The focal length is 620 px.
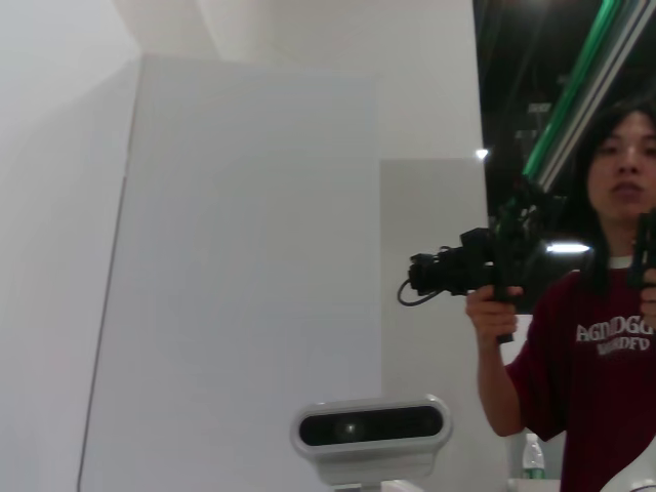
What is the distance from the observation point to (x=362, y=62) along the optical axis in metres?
2.205

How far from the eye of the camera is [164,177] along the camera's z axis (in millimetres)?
949

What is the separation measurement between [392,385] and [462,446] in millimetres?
253

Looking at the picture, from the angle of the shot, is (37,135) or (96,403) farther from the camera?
(96,403)

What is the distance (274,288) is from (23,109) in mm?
390

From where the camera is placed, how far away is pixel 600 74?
3.659 m

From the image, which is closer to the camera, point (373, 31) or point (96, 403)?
point (96, 403)

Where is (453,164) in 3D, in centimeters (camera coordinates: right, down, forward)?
(43.3, -27.7, 205.2)

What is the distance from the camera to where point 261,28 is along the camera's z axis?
2.185 m

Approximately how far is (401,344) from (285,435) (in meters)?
1.080

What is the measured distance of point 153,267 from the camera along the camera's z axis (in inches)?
35.69

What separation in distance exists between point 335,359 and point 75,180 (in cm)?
41.2

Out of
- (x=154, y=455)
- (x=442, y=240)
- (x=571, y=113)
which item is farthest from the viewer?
(x=571, y=113)

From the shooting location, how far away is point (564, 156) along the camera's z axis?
4.415 m

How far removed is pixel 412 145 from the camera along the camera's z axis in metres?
2.084

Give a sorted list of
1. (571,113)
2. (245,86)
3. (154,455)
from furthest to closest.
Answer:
(571,113) > (245,86) > (154,455)

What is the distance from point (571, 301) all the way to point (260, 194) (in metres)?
0.627

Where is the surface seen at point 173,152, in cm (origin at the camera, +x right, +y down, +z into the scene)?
(-22.6, -14.9, 96.2)

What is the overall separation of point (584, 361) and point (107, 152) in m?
0.872

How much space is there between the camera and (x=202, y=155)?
3.150ft

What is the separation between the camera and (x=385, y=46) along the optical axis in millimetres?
2223

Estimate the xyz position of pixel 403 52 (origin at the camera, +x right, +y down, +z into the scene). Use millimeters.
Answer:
(289, -692, 2212)
